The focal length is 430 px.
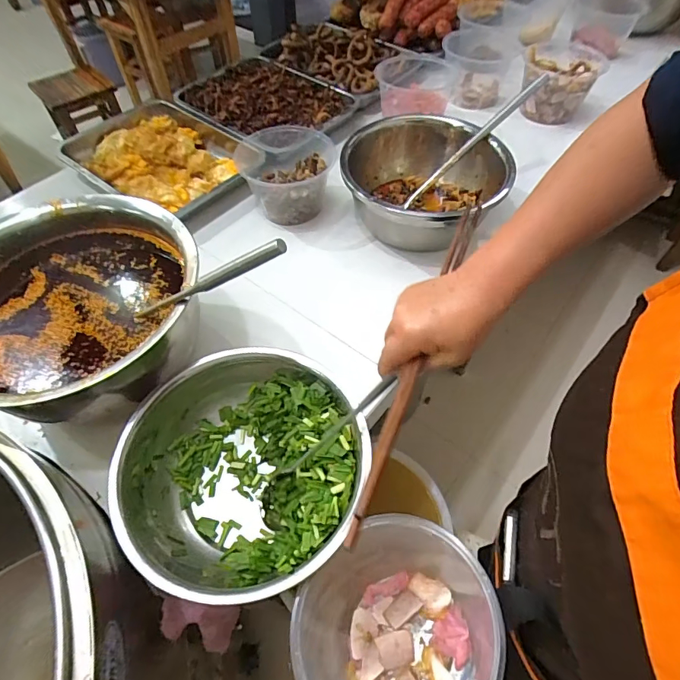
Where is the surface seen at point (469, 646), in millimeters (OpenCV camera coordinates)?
(122, 287, 407)

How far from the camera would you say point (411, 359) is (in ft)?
1.245

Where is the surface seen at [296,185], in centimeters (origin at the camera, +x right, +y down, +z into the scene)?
(-7.0, -24.6, 69.2)

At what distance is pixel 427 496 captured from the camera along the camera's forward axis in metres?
0.931

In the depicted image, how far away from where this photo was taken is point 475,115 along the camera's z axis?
1.003 metres

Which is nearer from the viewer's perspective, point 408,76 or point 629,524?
point 629,524

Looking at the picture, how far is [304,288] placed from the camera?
72.0 centimetres

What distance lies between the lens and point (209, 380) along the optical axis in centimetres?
51.7

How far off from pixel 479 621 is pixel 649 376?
33.2 cm

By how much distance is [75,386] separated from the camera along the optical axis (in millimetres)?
419

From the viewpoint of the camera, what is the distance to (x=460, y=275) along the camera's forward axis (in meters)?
0.380

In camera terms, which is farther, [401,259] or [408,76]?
[408,76]

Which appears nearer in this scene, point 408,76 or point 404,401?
point 404,401

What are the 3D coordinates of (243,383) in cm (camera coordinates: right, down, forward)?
(-12.1, 5.4, 54.0)

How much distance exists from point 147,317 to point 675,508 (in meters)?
0.505

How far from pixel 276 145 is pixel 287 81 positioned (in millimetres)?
240

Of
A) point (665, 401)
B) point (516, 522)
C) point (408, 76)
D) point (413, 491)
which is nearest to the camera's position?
point (665, 401)

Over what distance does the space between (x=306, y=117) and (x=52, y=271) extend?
0.597 meters

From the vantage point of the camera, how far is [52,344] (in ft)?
1.627

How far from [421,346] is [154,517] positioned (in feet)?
1.093

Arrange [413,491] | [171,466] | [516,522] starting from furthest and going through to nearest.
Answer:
[413,491]
[171,466]
[516,522]

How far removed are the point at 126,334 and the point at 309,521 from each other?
0.963 ft

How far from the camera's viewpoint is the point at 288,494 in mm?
468
